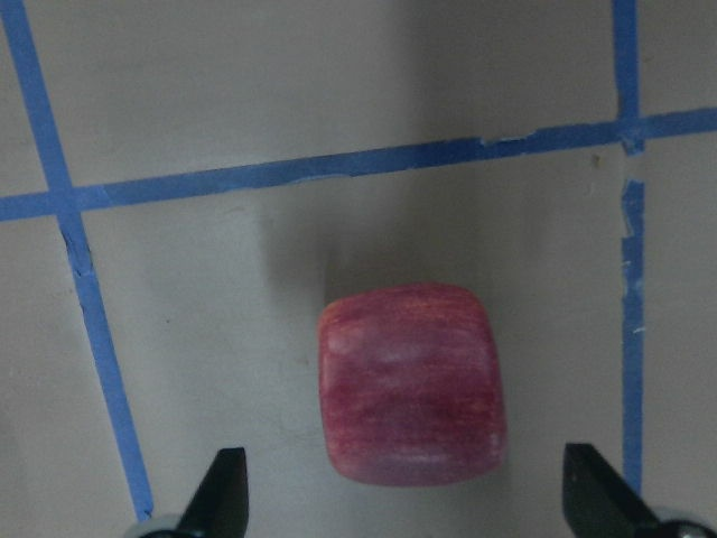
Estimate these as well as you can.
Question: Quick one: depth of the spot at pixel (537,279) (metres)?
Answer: roughly 0.232 m

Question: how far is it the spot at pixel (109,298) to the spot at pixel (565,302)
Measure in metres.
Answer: roughly 0.203 m

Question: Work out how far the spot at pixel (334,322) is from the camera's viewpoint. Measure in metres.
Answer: roughly 0.185 m

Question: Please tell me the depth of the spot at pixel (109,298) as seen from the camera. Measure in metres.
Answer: roughly 0.228 m

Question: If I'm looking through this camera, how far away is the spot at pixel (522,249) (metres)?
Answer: roughly 0.228 m

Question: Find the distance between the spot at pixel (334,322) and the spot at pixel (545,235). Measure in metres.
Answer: roughly 0.104 m

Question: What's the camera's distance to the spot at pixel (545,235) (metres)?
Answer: roughly 0.227 m

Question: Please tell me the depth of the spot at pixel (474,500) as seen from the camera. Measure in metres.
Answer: roughly 0.260 m

